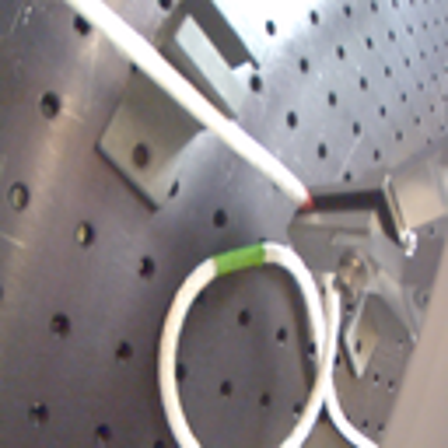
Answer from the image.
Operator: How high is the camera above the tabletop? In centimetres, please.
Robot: 11.9
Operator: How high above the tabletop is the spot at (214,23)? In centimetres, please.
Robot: 2.1
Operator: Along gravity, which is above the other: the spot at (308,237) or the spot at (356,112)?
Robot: spot at (308,237)
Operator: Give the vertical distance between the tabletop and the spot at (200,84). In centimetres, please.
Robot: 2.3
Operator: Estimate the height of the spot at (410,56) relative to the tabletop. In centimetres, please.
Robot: 0.0
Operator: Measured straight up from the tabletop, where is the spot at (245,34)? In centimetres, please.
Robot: 2.7
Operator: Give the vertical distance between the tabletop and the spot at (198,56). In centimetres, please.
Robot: 2.8
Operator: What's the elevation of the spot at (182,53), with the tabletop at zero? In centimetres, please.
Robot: 2.6
